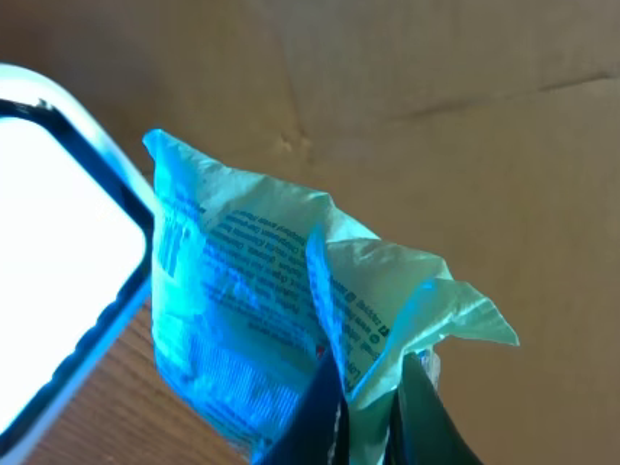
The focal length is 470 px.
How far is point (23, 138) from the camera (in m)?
0.123
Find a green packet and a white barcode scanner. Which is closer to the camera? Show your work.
Green packet: pixel (281, 284), depth: about 10.6 cm
White barcode scanner: pixel (34, 197), depth: about 12.6 cm
Comparison: 10.6 < 12.6
Closer: green packet
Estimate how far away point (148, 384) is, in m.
0.255
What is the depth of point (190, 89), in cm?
21.5
